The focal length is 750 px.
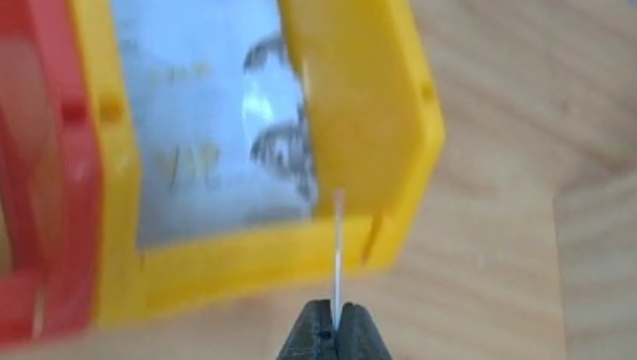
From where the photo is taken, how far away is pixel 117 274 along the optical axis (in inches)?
8.81

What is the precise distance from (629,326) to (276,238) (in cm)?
18.8

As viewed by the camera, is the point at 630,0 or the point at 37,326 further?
the point at 630,0

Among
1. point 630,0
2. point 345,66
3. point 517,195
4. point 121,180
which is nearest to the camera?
point 121,180

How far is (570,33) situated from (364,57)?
0.20 m

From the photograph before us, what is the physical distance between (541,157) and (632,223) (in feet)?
0.21

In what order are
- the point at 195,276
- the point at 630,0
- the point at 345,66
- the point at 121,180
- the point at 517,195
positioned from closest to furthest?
1. the point at 121,180
2. the point at 195,276
3. the point at 345,66
4. the point at 517,195
5. the point at 630,0

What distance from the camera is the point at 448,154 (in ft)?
1.20

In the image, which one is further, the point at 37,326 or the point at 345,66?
the point at 345,66

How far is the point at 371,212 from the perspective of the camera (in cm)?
28.6

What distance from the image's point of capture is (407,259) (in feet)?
1.11

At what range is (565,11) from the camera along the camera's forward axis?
0.44 meters

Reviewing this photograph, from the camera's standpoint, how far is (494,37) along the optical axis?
40.1 cm

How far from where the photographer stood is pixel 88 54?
208 mm

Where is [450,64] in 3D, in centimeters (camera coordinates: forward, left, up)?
(38.1, -6.7, 5.8)

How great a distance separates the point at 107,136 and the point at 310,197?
11.8 centimetres

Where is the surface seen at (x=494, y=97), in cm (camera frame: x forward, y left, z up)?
(39.0, -9.2, 4.3)

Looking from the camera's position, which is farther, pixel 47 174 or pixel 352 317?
pixel 47 174

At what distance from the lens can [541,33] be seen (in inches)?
16.57

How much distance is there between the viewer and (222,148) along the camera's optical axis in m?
0.29

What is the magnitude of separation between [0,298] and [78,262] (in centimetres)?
2.4

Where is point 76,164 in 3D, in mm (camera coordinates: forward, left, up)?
(199, 64, 4)

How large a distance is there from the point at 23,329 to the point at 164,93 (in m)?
0.11
